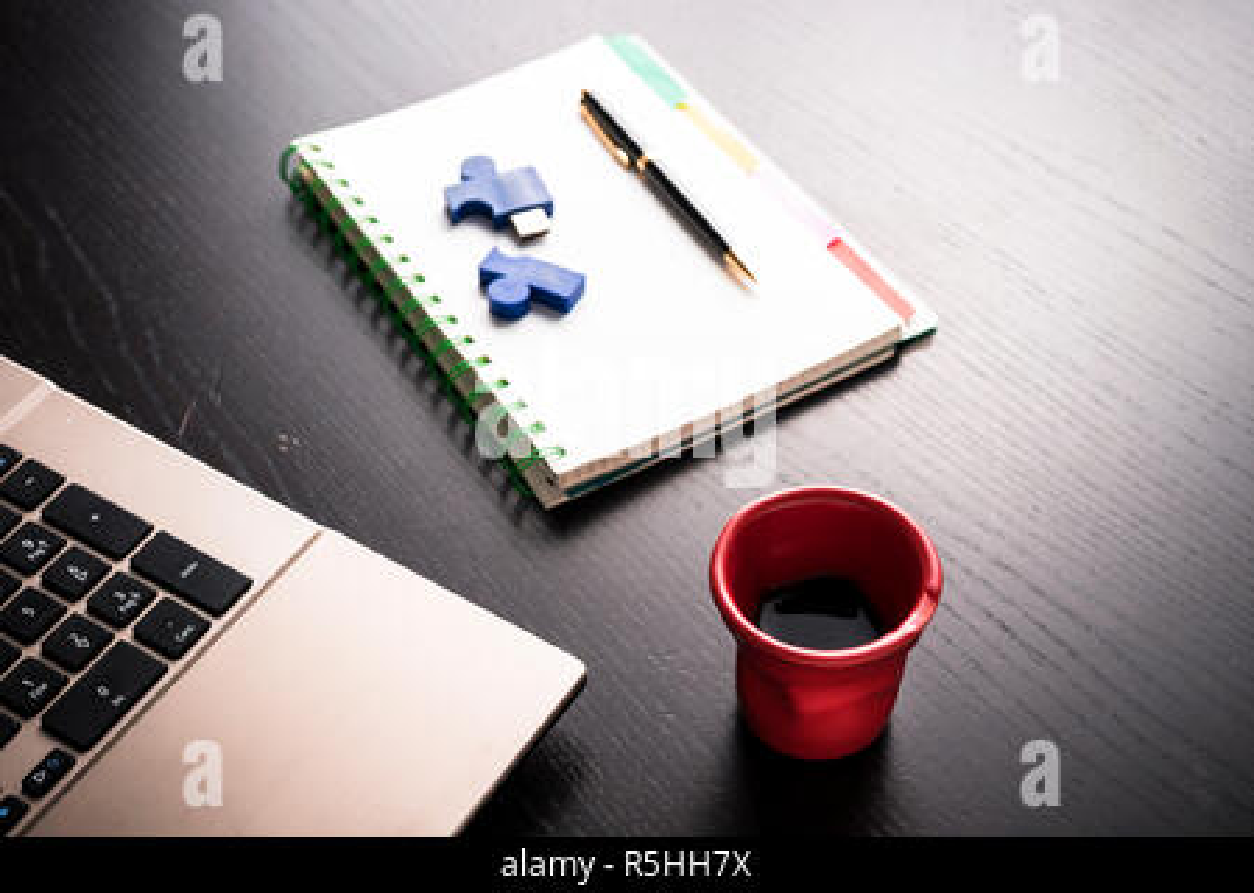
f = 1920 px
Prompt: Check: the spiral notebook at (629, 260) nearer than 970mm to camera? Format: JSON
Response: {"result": true}

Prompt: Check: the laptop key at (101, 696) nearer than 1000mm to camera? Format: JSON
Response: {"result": true}

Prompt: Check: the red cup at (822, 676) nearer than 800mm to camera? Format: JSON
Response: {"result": true}

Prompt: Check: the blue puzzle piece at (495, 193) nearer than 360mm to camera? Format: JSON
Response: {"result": false}

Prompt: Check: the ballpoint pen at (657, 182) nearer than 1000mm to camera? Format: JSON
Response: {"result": true}

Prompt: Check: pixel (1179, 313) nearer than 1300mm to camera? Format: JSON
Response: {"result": true}

